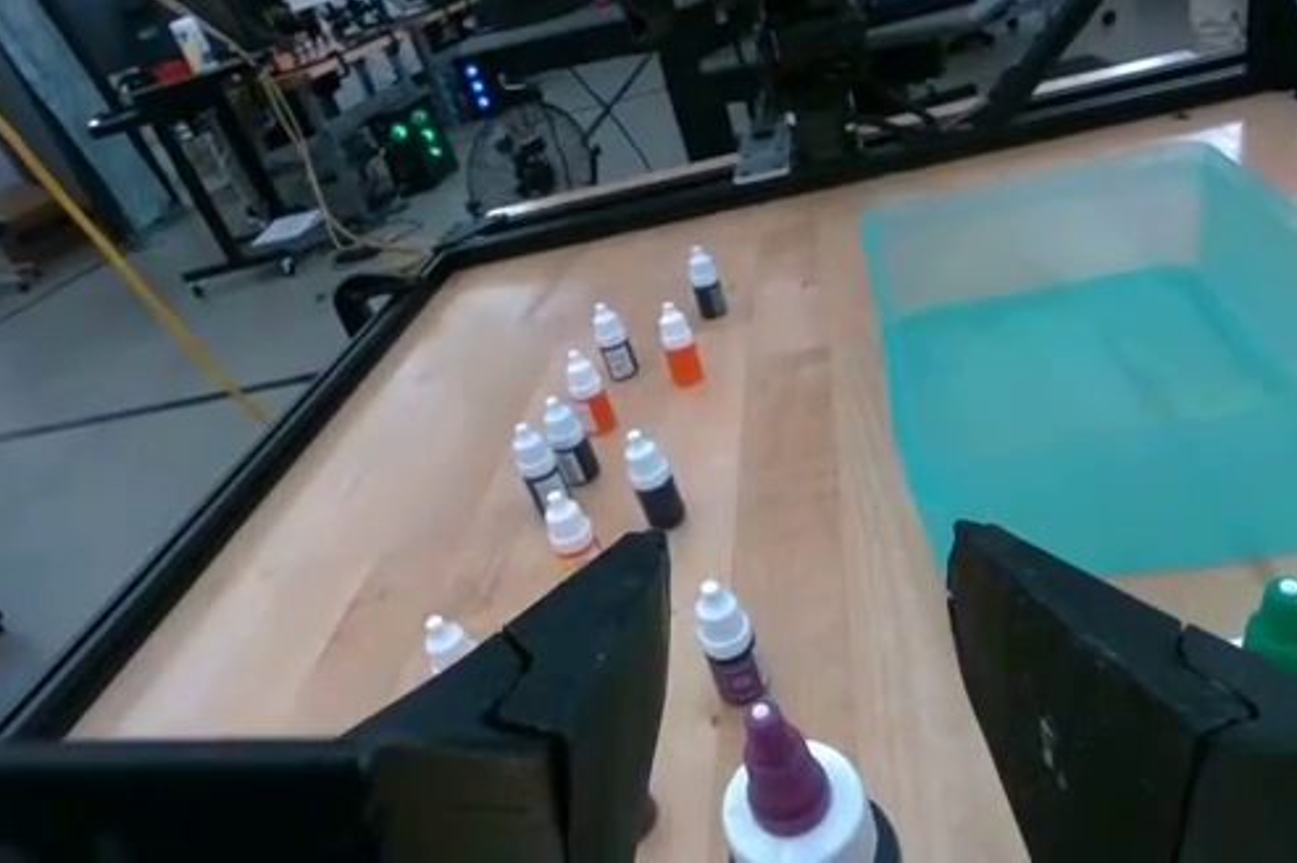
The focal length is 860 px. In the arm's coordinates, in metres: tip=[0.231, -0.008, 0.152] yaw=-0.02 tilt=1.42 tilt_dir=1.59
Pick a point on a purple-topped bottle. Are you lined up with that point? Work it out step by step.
Purple-topped bottle: at (782, 785)
Where the gripper would land if lowered straight down: below the picture
Error right in the picture ≈ -0.013 m
Error up in the picture ≈ 0.009 m
Picture right, in the arm's axes = (cos(yaw), sin(yaw)) = (cos(-0.02), sin(-0.02)) = (1.000, -0.020)
Picture up, in the arm's axes = (-sin(yaw), cos(yaw)) = (0.020, 1.000)
Move = error right * picture right + error up * picture up = -0.013 * (1.000, -0.020) + 0.009 * (0.020, 1.000) = (-0.013, 0.009) m
Target = tip + move = (0.231, -0.008) + (-0.013, 0.009) = (0.218, 0.001) m
Length of the move = sqrt((-0.013)^2 + 0.009^2) = 0.016 m
Lined up (within 0.02 m)? 0.016 < 0.02, so yes
